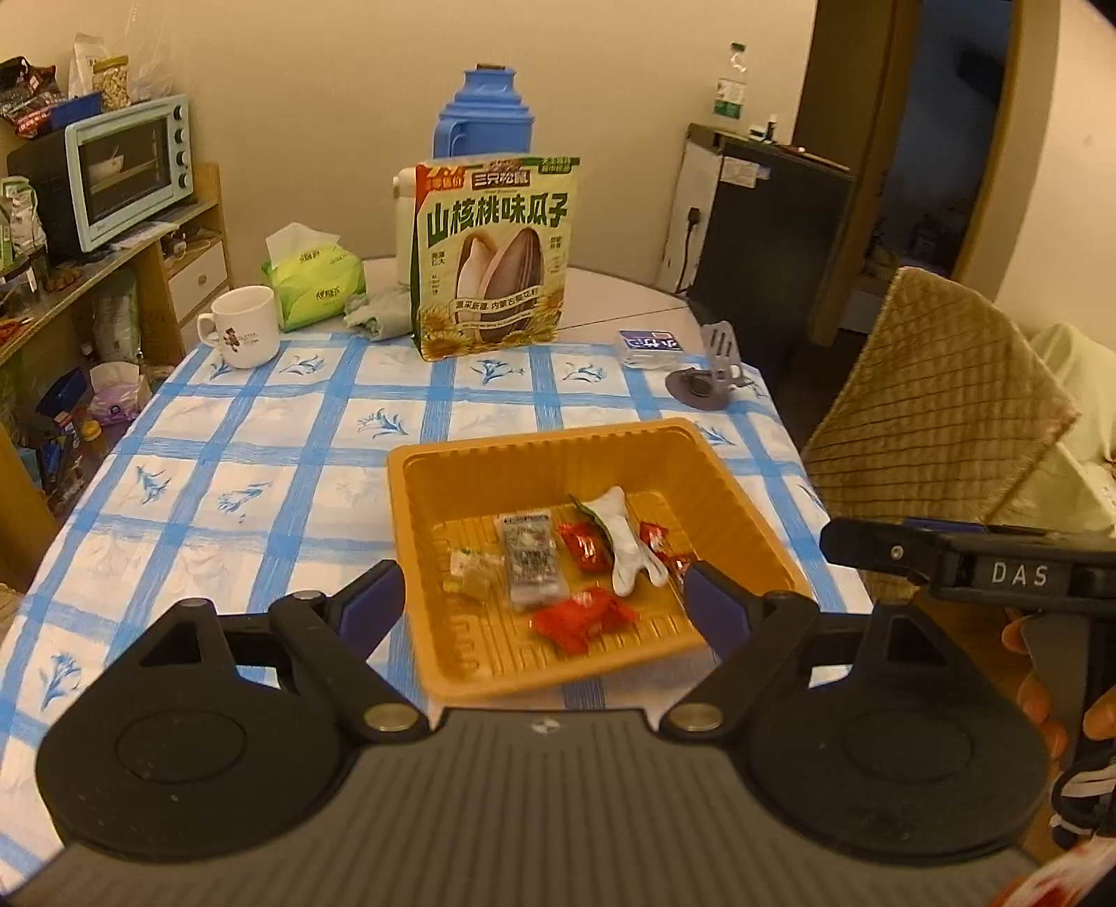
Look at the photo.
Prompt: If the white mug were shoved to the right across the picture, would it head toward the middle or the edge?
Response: the middle

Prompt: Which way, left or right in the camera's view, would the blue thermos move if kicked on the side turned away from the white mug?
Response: left

